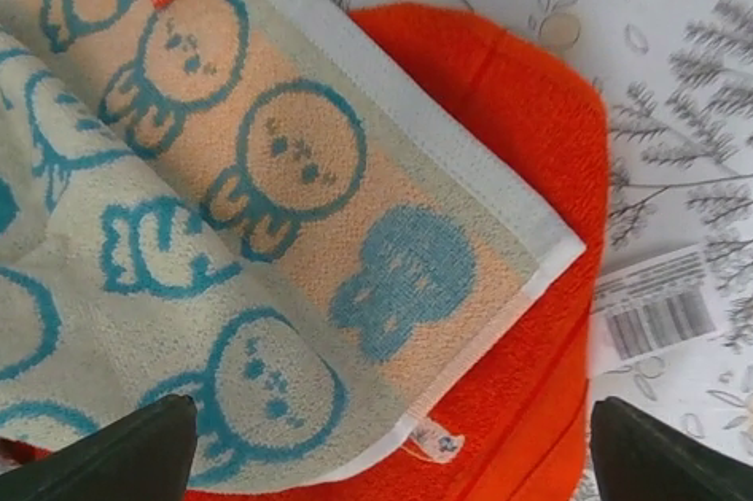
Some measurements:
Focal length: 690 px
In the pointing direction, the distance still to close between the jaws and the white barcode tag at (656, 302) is 6.5cm.
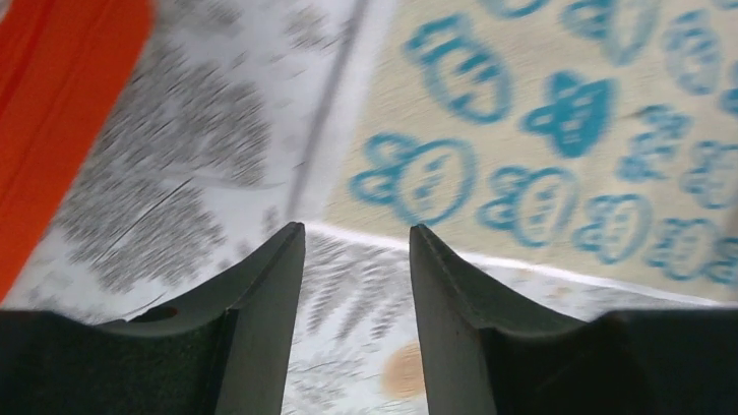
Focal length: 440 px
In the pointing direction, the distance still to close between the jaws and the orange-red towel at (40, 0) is 5.8cm.
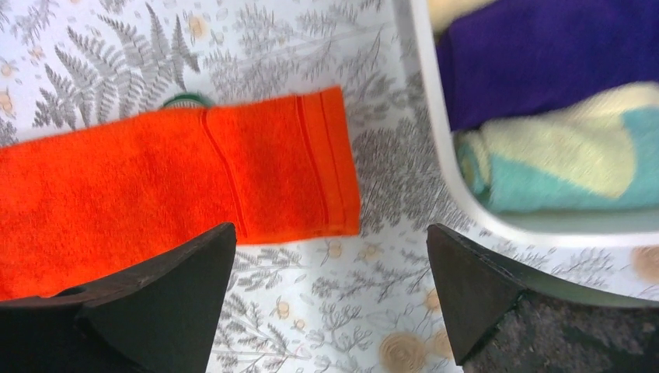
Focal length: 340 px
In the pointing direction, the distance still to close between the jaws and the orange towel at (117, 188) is 10.0cm.
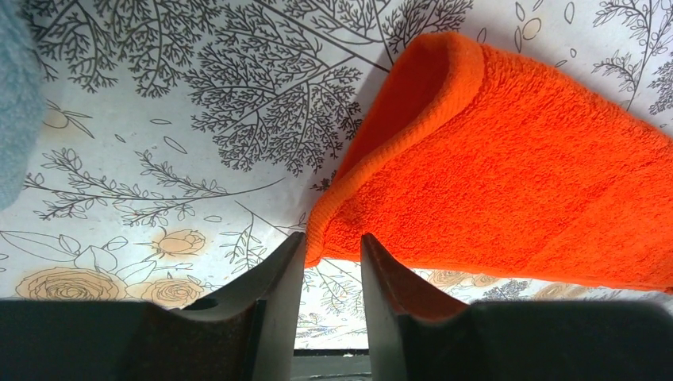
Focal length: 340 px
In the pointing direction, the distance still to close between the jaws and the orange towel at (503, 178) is 3.3cm.
